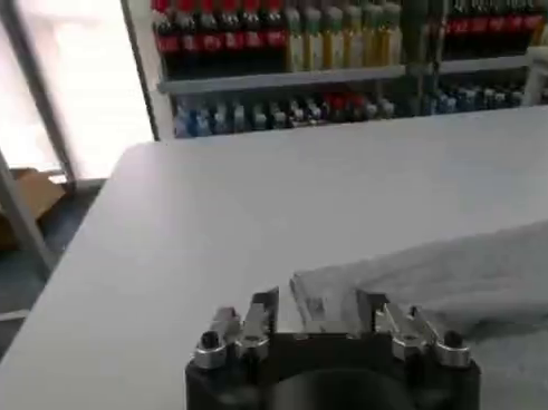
**Question:** How far away does the grey cloth at column 325, row 292 sit from the point where this was shot (inches)?
**Answer:** Around 11.3 inches.

**Question:** Give the depth of the point at column 80, row 156 relative to the camera. Use inches.
**Answer:** Around 79.4 inches.

**Question:** In three-dimensional space, how far apart are the grey cloth at column 325, row 292 and the point at column 540, row 38 (inches)?
**Answer:** Around 64.0 inches.

